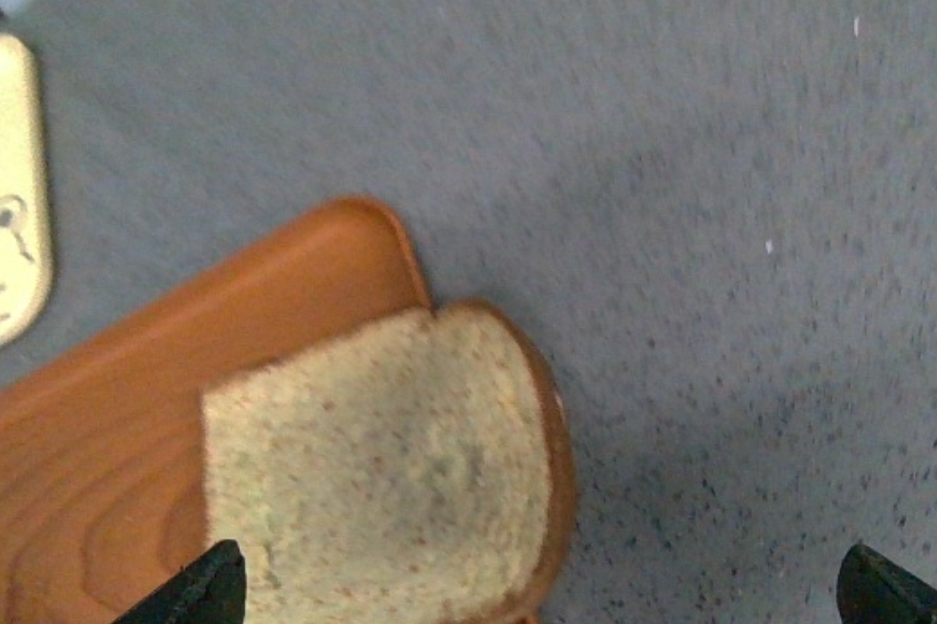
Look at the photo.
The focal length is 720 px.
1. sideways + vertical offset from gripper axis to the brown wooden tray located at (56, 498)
Left 20.5 cm, then down 13.2 cm
